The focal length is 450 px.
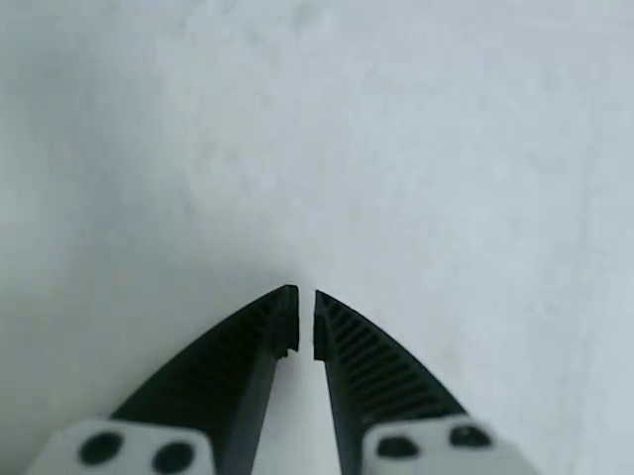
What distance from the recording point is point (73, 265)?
0.460 feet

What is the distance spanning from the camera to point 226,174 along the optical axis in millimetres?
143

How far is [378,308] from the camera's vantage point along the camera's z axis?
14.1cm

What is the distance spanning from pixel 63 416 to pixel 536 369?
148 millimetres

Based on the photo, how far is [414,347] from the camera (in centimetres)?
14.1

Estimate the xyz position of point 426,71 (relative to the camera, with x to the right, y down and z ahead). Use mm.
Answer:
(36, -51, 142)

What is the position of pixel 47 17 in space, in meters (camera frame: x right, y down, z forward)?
(-0.085, -0.068, 0.142)

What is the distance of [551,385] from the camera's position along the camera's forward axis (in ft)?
0.468

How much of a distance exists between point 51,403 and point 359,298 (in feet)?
0.331

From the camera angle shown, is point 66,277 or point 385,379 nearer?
point 385,379

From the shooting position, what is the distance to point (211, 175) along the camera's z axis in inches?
5.61

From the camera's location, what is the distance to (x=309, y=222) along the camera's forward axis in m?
0.142

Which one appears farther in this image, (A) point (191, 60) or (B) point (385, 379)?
(A) point (191, 60)

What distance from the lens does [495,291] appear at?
14.3 centimetres

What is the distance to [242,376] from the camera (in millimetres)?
94

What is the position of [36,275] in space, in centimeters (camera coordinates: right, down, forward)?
(-8.6, 1.4, 13.9)

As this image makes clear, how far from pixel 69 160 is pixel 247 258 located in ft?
0.207

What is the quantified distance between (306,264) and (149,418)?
2.77 inches

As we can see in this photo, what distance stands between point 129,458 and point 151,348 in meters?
0.073

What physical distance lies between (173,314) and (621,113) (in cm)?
15.6
